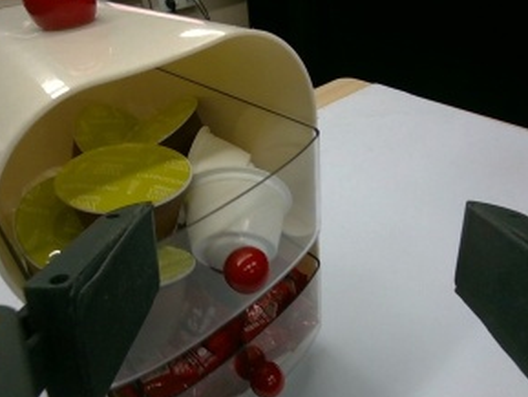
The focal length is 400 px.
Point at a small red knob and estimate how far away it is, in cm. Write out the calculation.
Location: (243, 269)
Edge pixels: (223, 269), (269, 269)
Span in the image = 269 − 223 = 46 px
Real span ≈ 1.6 cm
Depth = focal length × real span ÷ span in the image = 400 × 1.6 ÷ 46 = 13.9 cm
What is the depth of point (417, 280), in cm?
30.6
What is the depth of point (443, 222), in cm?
35.6
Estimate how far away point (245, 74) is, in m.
0.18
